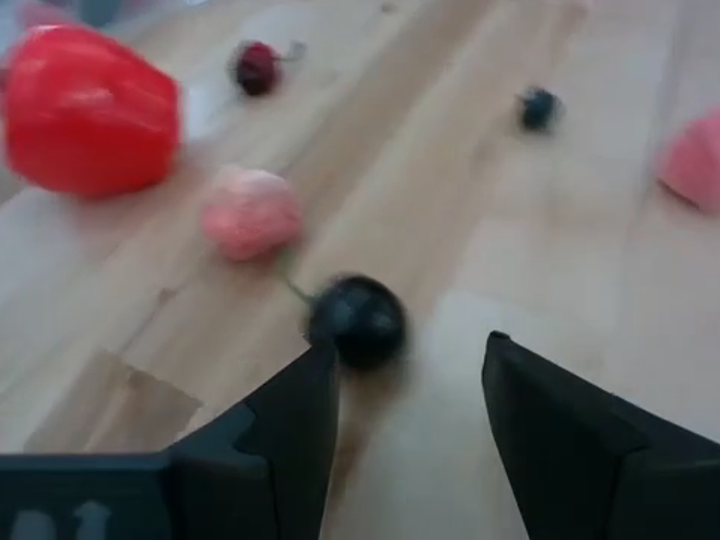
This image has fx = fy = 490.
Query: With x counting up from the image's left edge, would assigning the pink ball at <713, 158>'s x to the red fruit at <84, 101> by mistake give an x that is too small or too large?
Result: too large
Query: If something is placed just right of the red fruit at <84, 101> in the picture, is it on the side of the red fruit at <84, 101> that faces the pink ball?
Result: yes
